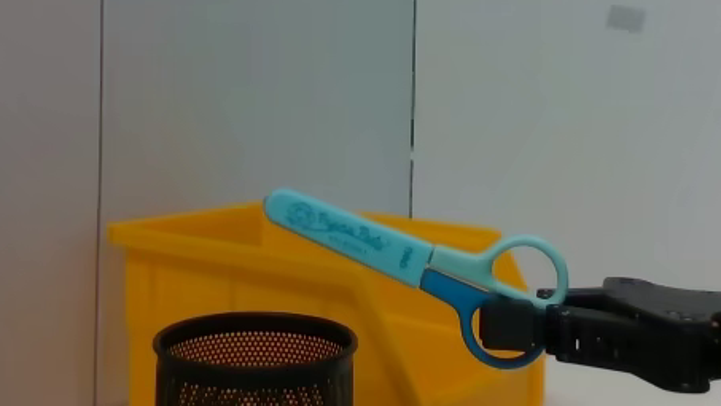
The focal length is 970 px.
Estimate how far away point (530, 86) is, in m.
0.877
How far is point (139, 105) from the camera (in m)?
0.615
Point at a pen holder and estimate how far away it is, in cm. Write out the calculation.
Location: (257, 394)
Endpoints: (155, 387), (352, 387)
Size in pixels = 352 − 155 = 197 px
True size ≈ 7.6 cm
Distance = focal length × true size ÷ size in pixels = 970 × 7.6 ÷ 197 = 37.4 cm
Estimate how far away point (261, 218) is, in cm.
65.9
